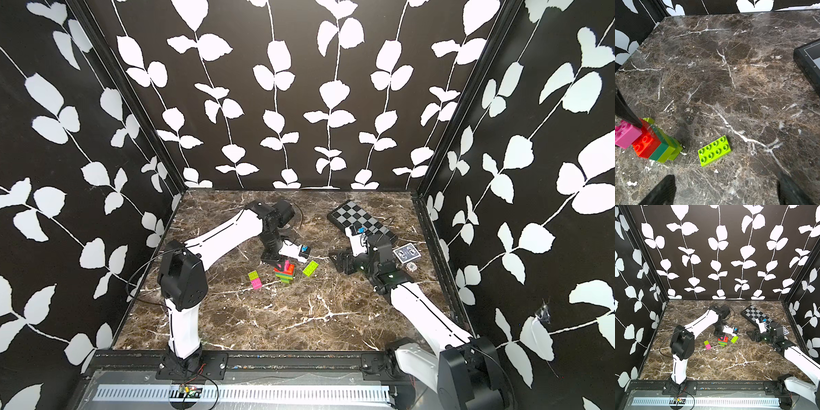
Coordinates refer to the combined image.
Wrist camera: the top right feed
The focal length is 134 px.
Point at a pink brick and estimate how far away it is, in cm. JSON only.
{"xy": [626, 136], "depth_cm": 19.6}
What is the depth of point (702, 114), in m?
0.323
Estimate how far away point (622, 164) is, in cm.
33.3
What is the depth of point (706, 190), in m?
0.239
